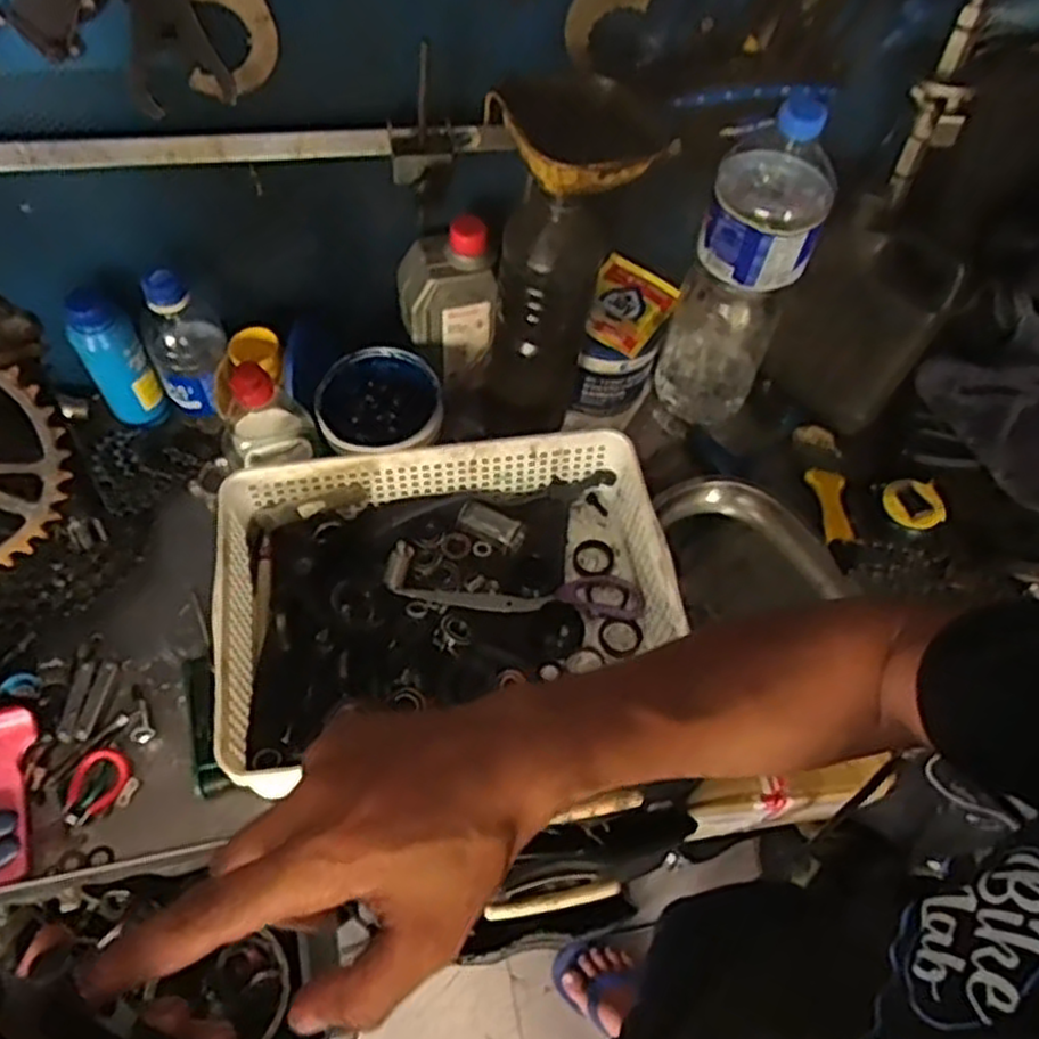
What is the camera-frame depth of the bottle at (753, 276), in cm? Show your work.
Edges: (814, 93), (677, 420)
Actual span across the view ≈ 29.5 cm
Span in pixels = √((814 - 677)² + (420 - 93)²) = 355 px
Focal length ≈ 860 px
Distance from the camera = focal length · actual span / span in pixels = 860 · 29.5 / 355 = 71.5 cm
